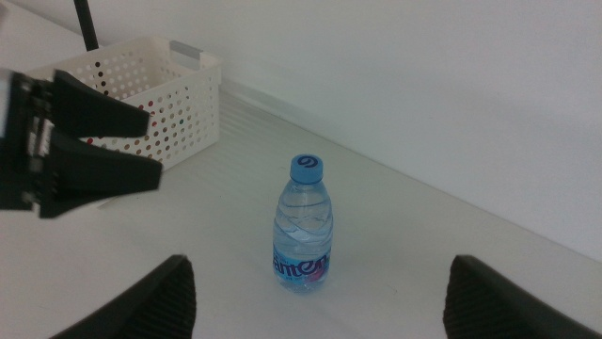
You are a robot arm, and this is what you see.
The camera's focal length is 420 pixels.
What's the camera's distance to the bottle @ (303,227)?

41.7cm.

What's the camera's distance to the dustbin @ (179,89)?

61.3cm.

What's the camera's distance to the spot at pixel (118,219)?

57.5cm.

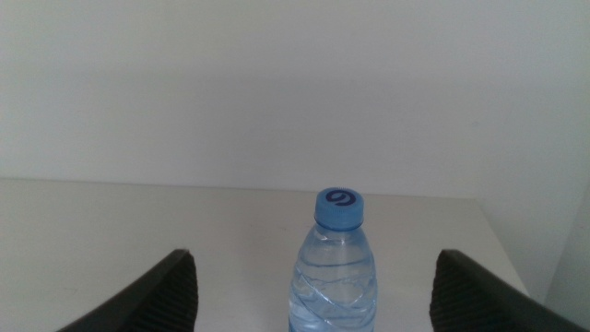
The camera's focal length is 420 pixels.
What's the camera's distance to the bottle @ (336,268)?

26.4cm.

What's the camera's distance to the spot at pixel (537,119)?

52.6cm.

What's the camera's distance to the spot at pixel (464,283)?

9.9cm.

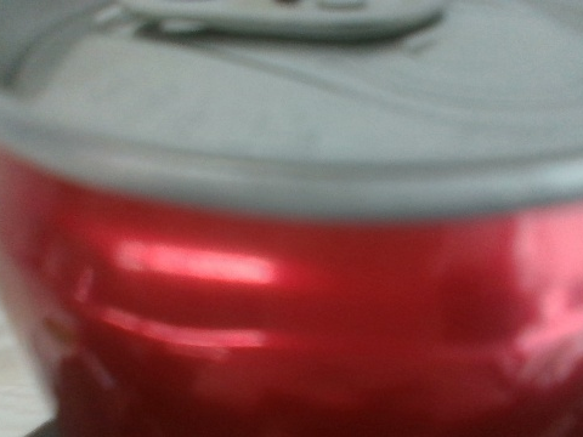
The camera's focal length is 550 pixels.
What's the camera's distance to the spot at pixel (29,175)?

32.9cm.

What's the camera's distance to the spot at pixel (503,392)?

8.4cm.

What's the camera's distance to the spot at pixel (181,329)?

30.0cm.

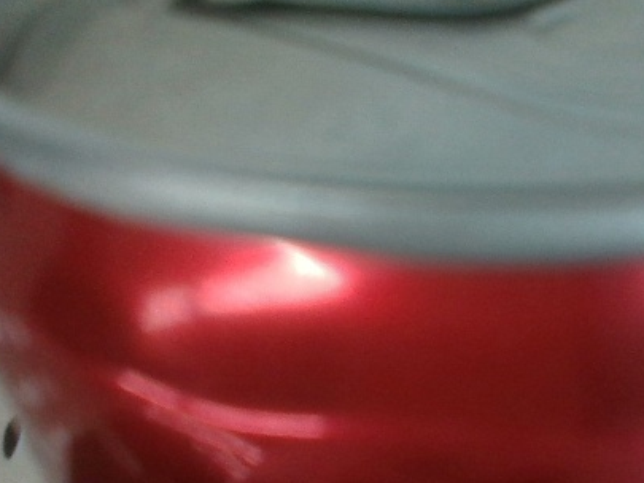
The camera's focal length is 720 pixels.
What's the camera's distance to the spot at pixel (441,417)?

15.3cm.

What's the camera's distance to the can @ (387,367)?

15.7cm.

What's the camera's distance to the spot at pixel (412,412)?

15.3cm.

